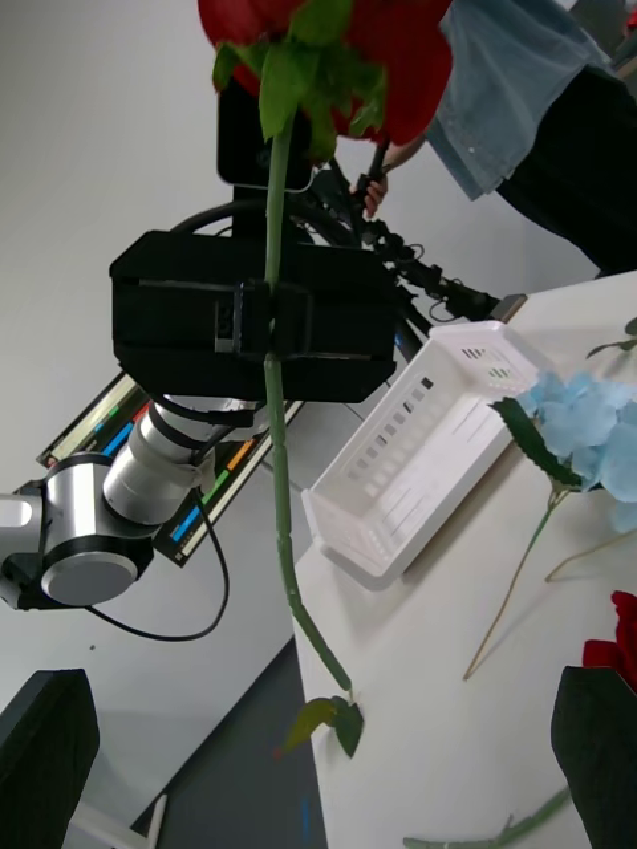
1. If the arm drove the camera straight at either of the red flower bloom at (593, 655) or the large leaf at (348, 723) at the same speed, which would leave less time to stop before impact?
The red flower bloom
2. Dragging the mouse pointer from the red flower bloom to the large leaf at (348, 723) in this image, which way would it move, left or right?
Left
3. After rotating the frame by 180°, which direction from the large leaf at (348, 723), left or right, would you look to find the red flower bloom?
Left
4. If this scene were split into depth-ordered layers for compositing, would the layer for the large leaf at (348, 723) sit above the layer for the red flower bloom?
No
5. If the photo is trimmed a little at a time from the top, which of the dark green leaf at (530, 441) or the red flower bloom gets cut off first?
The dark green leaf
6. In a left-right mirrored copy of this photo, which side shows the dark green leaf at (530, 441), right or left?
Left
